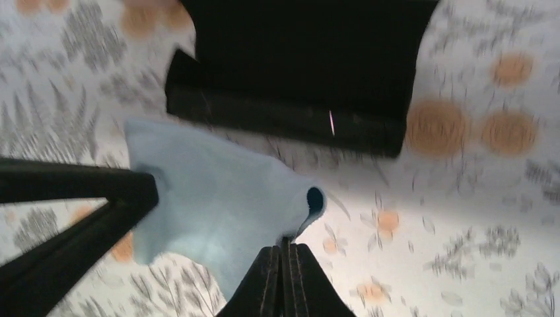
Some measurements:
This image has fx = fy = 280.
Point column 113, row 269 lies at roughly 239 millimeters from the camera.
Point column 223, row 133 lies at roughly 220 millimeters from the camera.
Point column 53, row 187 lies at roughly 89 millimeters from the camera.
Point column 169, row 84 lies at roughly 198 millimeters from the camera.
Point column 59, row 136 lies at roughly 266 millimeters from the camera.
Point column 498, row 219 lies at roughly 168 millimeters from the camera.
